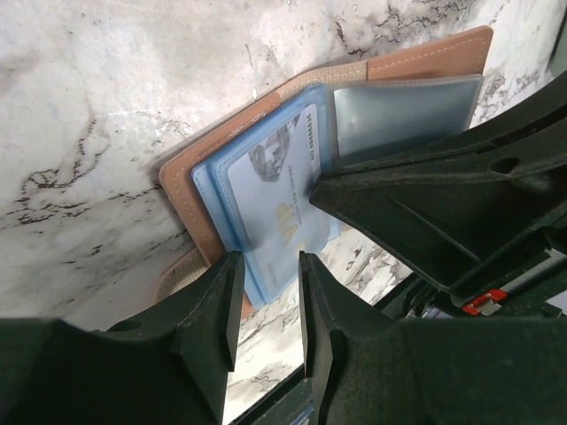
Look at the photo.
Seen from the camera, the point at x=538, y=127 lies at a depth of 14 cm.
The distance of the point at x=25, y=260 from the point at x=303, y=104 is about 11 cm.
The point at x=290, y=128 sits 14 cm from the camera.
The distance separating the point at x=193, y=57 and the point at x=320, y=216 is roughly 11 cm.
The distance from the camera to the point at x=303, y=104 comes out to 15 cm.
